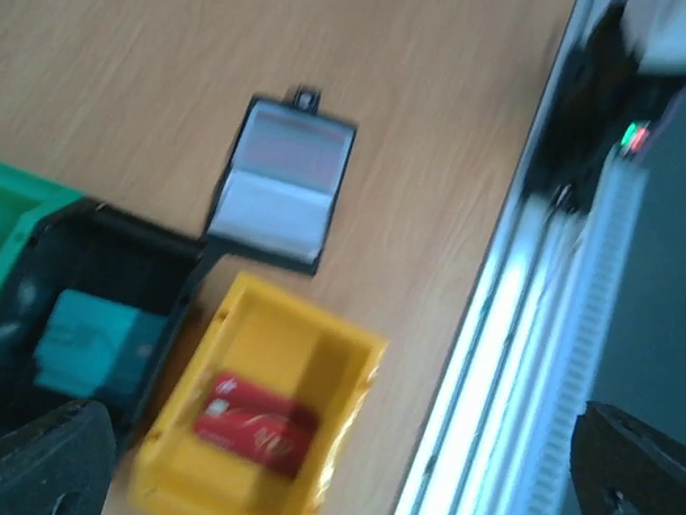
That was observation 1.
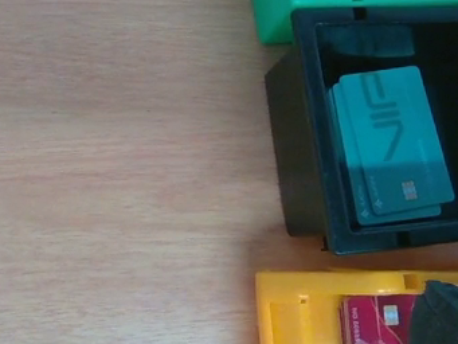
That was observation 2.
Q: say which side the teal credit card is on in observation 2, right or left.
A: right
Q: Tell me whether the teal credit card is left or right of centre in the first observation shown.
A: left
